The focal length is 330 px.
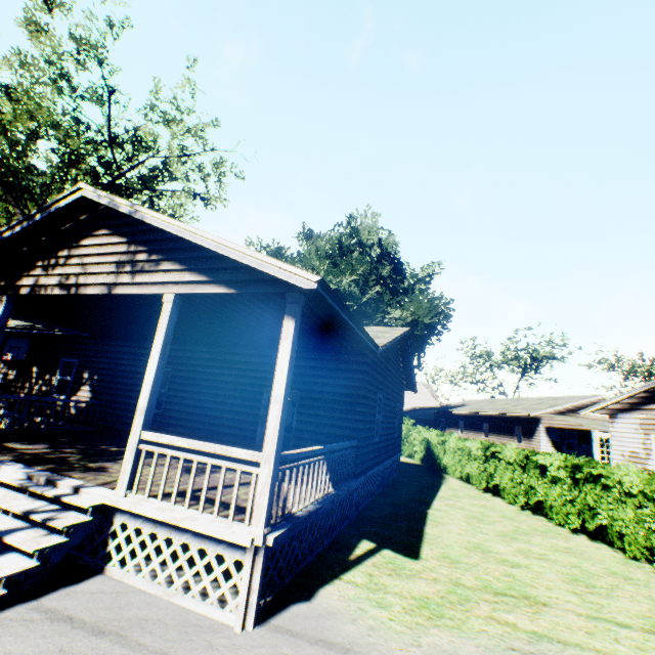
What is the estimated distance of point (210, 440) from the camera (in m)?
10.6

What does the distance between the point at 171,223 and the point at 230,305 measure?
1.72m

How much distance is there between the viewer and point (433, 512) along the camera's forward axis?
10.7m

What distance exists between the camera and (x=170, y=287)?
606 cm

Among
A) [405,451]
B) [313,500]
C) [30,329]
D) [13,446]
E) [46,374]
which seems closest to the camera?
[313,500]

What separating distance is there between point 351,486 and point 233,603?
13.7ft

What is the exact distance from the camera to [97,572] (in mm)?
4965

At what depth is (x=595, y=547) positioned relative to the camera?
922cm

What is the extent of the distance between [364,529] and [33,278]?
9.95 metres

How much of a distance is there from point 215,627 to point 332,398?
6.00 metres

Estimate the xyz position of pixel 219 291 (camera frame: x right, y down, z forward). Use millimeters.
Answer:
(-1865, -627, 5656)

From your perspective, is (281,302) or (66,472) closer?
(281,302)

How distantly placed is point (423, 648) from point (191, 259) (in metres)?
6.82

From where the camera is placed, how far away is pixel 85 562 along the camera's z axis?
5.13m

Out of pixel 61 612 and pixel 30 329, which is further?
pixel 30 329

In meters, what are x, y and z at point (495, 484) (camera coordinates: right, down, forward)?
(7.92, 7.39, 15.41)

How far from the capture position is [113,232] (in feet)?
23.1

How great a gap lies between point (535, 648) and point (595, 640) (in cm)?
119

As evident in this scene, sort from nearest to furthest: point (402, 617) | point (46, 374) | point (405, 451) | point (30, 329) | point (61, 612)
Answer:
point (61, 612)
point (402, 617)
point (30, 329)
point (46, 374)
point (405, 451)

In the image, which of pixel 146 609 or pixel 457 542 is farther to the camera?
pixel 457 542

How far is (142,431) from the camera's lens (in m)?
5.44

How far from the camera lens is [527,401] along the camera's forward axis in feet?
105

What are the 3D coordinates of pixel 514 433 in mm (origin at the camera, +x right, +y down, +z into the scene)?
(16503, 9359, 28938)
